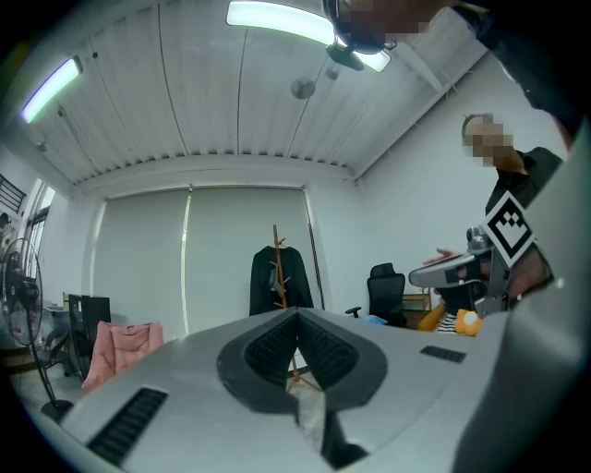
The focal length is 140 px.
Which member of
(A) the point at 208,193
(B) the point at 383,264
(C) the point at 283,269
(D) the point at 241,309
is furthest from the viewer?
(A) the point at 208,193

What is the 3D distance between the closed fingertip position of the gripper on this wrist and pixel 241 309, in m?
1.709

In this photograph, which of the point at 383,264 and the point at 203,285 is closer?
the point at 203,285

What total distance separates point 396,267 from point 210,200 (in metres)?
2.915

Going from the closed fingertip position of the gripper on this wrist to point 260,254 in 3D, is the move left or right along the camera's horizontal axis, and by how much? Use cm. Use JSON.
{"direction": "left", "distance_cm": 34.3}

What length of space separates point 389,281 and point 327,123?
2.201 m

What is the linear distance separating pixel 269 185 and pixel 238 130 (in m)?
0.892

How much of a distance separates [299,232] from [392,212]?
4.843 ft

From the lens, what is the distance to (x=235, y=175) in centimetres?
185.1

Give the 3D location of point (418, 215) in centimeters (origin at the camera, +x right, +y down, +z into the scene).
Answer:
(165.8, -29.4, 150.4)

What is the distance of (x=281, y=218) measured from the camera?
2022 millimetres

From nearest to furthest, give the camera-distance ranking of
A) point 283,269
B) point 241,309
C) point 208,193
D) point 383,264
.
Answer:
point 283,269 < point 241,309 < point 383,264 < point 208,193

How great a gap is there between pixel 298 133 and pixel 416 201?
186.1cm

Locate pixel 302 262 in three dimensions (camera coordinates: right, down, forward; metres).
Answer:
(0.071, 0.255, 1.383)

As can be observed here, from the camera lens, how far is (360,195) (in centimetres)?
241.3

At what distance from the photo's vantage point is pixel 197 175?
1.673 m

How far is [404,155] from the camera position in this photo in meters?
1.588

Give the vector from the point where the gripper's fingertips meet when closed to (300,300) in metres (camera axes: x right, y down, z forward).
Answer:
(0.043, 0.556, 1.164)

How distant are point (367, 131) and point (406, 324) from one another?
2743mm

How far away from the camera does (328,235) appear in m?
1.902

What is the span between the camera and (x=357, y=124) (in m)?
1.526

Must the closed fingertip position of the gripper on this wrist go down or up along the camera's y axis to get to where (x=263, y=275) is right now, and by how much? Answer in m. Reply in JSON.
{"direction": "down", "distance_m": 0.303}

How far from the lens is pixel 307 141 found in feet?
5.871

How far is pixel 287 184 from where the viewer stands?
2.163m

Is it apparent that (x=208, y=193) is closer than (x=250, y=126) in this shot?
No

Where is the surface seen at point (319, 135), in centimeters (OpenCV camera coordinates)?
(34.7, -144.3, 169.4)
